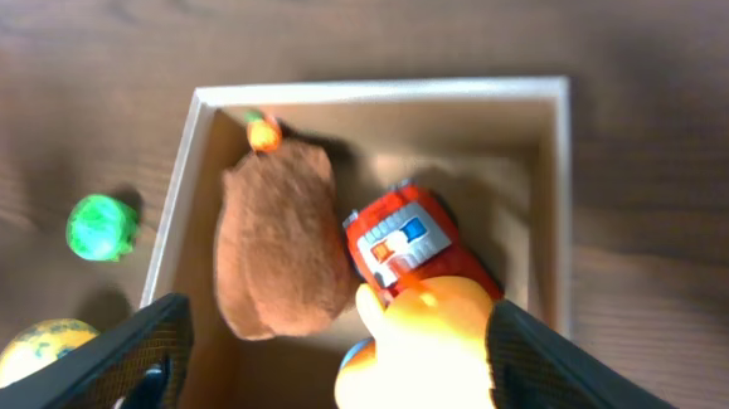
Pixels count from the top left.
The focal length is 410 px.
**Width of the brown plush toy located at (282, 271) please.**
Measured across, the brown plush toy located at (282, 271) comes to 0.067 metres.

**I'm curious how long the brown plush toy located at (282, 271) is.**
A ruler laid along the brown plush toy located at (282, 271) would read about 0.099 metres.

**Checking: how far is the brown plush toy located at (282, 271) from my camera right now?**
The scene depth at the brown plush toy located at (282, 271) is 0.198 metres.

